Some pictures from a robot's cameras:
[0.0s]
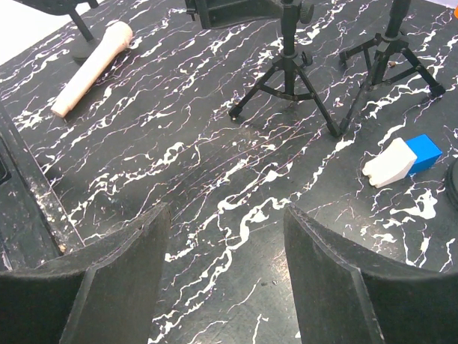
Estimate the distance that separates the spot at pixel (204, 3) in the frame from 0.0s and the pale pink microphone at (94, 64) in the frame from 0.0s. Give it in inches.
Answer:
14.6
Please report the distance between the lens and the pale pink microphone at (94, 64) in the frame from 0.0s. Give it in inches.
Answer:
22.4
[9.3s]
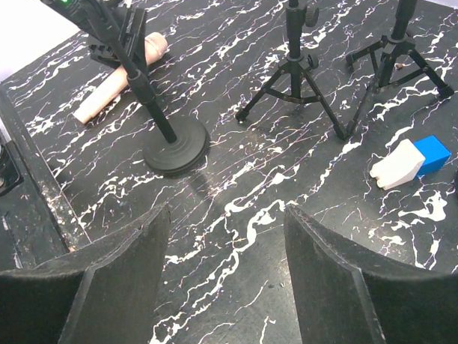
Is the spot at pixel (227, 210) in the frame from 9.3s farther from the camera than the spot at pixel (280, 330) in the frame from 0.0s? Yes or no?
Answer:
yes
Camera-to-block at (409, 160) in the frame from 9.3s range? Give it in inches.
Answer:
13.2
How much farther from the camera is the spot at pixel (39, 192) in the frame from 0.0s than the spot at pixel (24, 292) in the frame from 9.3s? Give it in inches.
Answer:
16.9
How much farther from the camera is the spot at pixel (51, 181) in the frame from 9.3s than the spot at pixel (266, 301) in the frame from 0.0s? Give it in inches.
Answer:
6.8
